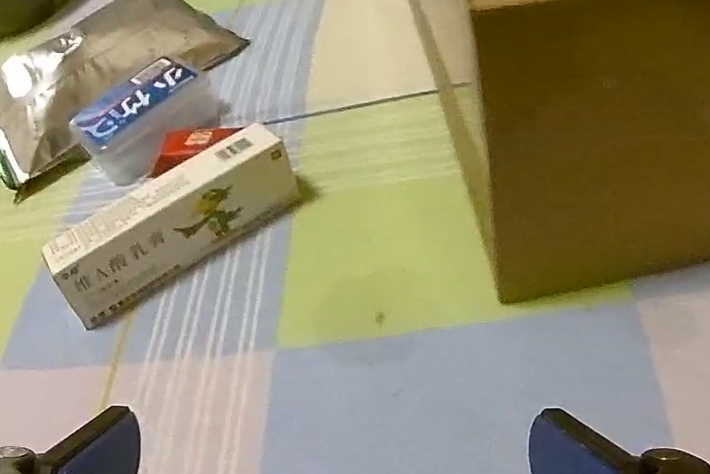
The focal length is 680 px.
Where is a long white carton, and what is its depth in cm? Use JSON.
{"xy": [173, 223], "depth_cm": 30.5}
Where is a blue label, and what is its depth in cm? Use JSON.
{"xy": [137, 107], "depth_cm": 39.0}
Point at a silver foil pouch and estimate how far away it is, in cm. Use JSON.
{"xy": [95, 70], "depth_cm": 41.7}
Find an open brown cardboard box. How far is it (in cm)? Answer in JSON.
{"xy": [679, 66], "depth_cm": 18.8}
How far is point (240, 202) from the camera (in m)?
0.32
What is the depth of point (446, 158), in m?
0.34
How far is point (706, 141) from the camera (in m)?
0.21
